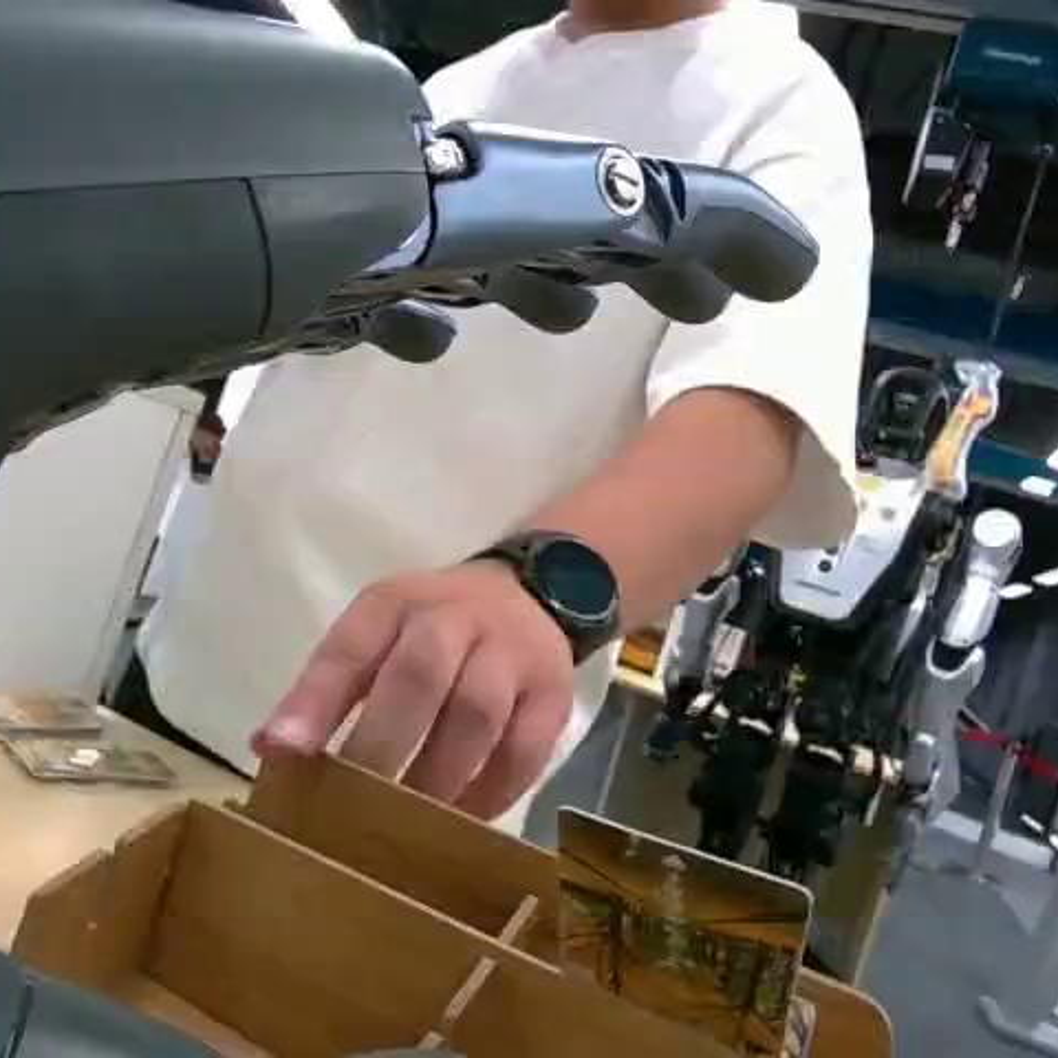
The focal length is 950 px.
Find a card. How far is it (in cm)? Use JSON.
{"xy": [682, 926], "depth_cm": 19.6}
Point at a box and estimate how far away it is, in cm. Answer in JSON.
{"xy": [318, 924], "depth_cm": 24.5}
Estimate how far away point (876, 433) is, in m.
2.112
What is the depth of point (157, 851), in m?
0.252
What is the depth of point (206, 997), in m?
0.255
